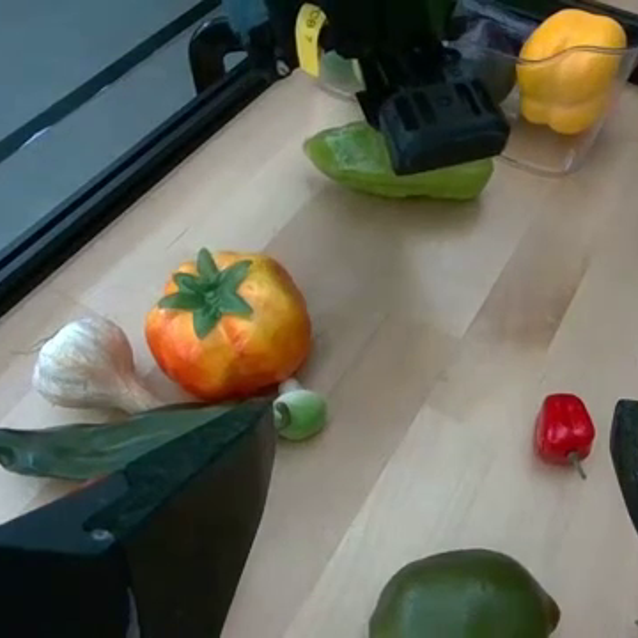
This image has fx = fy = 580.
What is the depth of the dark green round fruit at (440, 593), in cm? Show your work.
Physical size ≈ 6.7 cm
Edge pixels: (381, 593), (546, 593)
Size in the image = 546 - 381 = 165 px
Distance from the camera = focal length · physical size / size in the image = 580 · 6.7 / 165 = 23.6 cm
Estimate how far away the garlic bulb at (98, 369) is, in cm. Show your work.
Physical size ≈ 4.4 cm
Edge pixels: (96, 406), (103, 319)
Size in the image = √((103 - 96)² + (406 - 319)²) = 87 px
Distance from the camera = focal length · physical size / size in the image = 580 · 4.4 / 87 = 29.3 cm
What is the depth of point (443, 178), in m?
0.376
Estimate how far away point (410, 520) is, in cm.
28.3
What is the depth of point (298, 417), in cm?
28.8
